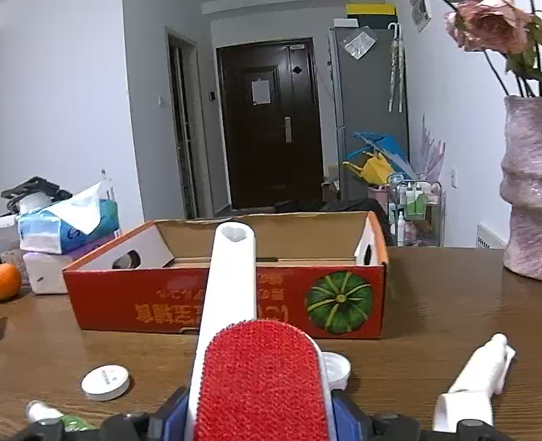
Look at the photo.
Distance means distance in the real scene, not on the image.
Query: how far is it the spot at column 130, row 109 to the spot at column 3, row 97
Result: Roughly 131.5 centimetres
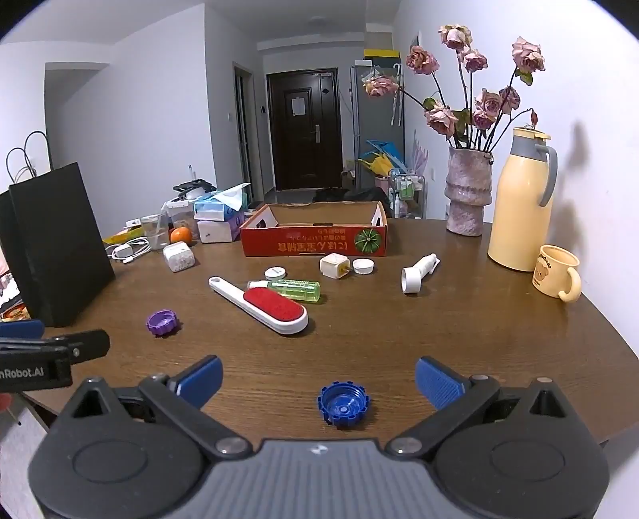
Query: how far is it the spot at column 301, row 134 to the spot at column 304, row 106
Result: Roughly 49.3 centimetres
